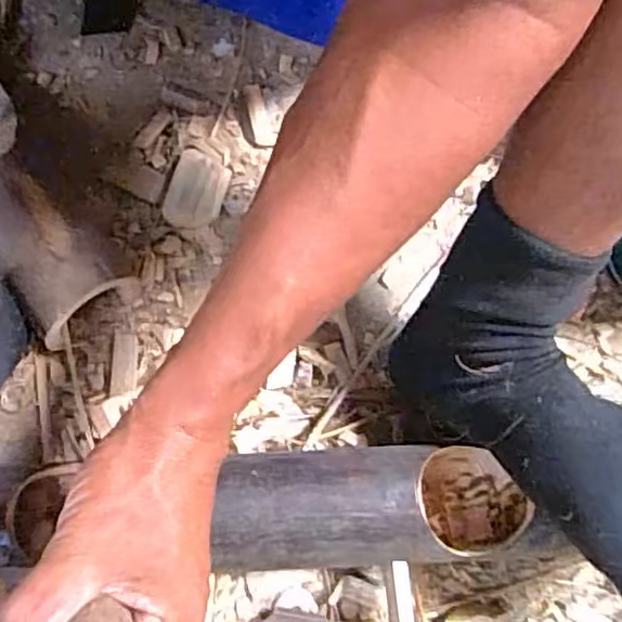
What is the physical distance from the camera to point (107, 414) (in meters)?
0.458

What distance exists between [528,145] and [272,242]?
0.489 feet

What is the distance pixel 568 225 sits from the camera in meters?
0.361

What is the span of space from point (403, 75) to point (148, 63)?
0.365 m

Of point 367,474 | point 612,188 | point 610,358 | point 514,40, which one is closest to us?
point 514,40

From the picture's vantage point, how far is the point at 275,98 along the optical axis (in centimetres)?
57.6

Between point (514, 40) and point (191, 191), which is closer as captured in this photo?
point (514, 40)

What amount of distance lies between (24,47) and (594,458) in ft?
1.730

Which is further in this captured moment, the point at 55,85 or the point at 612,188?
the point at 55,85

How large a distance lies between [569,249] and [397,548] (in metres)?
0.189

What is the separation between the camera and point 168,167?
538mm

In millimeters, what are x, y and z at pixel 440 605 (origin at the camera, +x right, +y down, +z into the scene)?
(81, 187, 452)

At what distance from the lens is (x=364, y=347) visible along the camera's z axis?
1.671 ft

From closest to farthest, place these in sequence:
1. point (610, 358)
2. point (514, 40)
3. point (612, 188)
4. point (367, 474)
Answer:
point (514, 40)
point (612, 188)
point (367, 474)
point (610, 358)

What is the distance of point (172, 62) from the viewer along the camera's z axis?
1.881 feet

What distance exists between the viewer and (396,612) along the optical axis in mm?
404

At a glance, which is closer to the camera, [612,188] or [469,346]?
[612,188]

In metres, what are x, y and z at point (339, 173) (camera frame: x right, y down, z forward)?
(0.011, -0.055, 0.280)

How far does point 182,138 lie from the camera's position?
546mm

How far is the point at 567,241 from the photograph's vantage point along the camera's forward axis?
365 millimetres

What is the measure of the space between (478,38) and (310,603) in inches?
13.51

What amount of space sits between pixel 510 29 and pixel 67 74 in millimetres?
417

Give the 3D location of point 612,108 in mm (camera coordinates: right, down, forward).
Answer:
(130, -88, 315)
